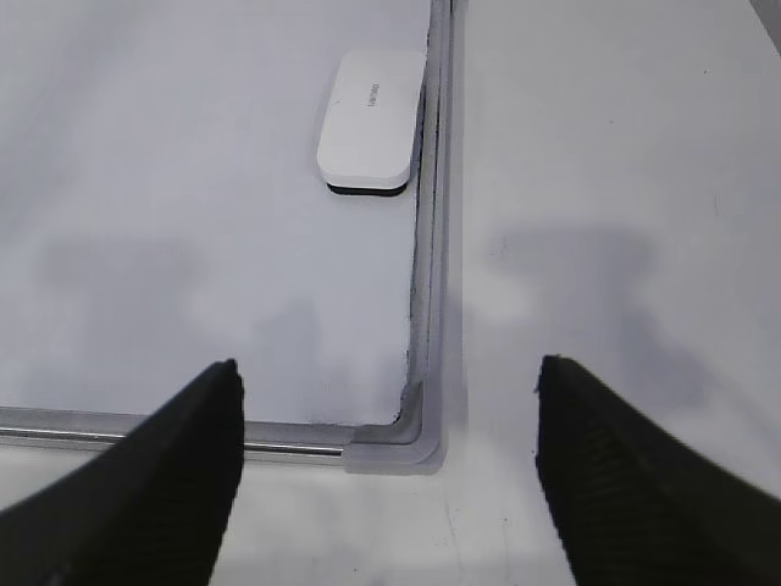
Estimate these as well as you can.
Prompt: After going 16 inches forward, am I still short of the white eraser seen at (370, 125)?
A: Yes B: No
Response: B

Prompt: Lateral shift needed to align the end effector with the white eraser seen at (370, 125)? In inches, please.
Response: left 0.2 inches

